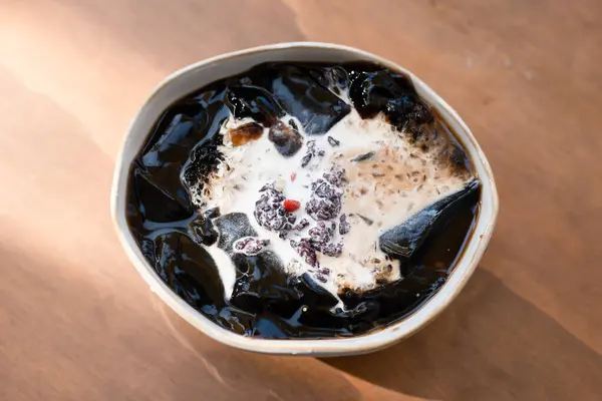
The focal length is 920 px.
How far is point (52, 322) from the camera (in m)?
0.360
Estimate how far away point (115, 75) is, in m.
0.395
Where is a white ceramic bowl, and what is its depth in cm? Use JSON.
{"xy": [298, 54], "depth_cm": 35.6}
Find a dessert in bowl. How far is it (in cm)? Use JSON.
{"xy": [302, 199], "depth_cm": 34.5}
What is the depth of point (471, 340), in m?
0.357
